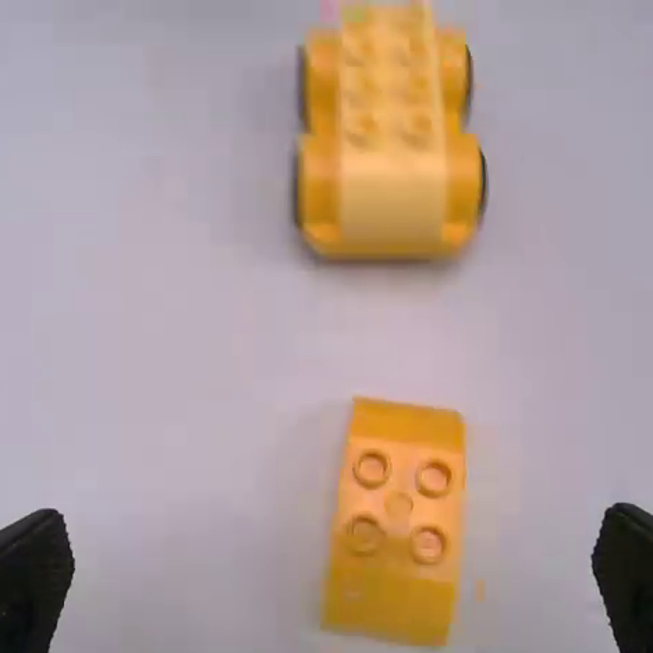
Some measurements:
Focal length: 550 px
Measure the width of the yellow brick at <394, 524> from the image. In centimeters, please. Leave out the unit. 3.1
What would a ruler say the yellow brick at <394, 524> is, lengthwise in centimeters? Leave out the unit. 5.9
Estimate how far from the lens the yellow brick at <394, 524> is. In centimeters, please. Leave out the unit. 13.1
